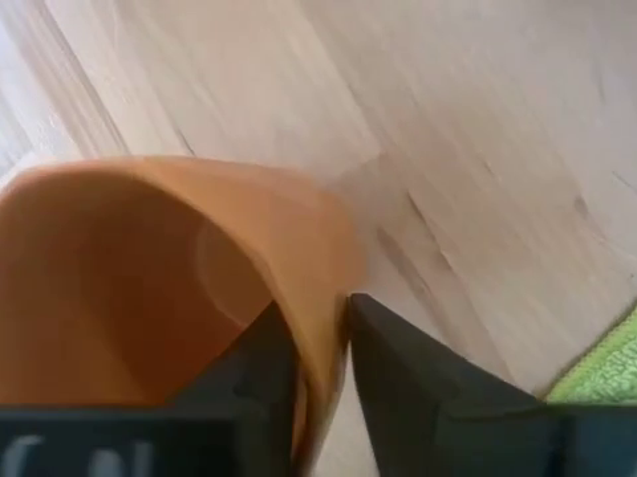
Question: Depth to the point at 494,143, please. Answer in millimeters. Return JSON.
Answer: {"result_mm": 147}

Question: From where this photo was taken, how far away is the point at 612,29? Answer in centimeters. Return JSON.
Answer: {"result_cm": 13.3}

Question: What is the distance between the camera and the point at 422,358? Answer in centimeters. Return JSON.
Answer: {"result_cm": 7.0}

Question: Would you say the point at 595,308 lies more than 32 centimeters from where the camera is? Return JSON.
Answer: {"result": false}

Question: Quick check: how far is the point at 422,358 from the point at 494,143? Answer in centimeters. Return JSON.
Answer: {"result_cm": 10.1}

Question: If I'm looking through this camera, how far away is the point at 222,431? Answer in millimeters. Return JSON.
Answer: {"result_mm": 36}

